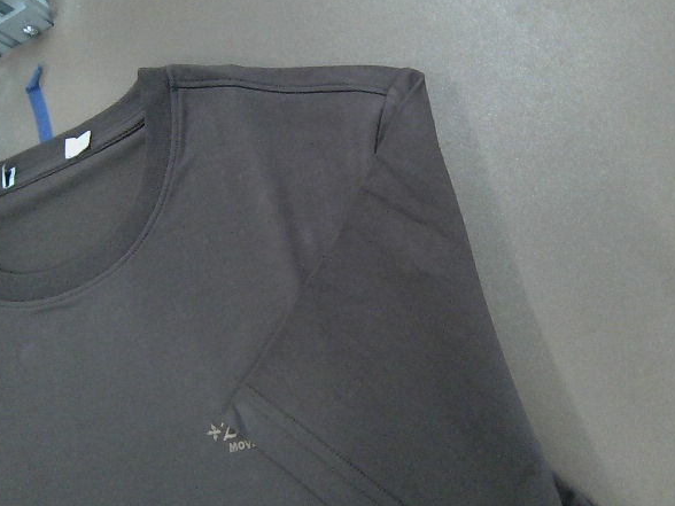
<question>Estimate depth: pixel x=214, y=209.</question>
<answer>Somewhere near 29.1 cm.</answer>
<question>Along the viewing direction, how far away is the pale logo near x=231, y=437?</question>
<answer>I'd say 27.1 cm.</answer>
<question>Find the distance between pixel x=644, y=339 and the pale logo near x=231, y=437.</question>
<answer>About 19.9 cm.</answer>
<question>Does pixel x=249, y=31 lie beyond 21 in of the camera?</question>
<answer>No</answer>
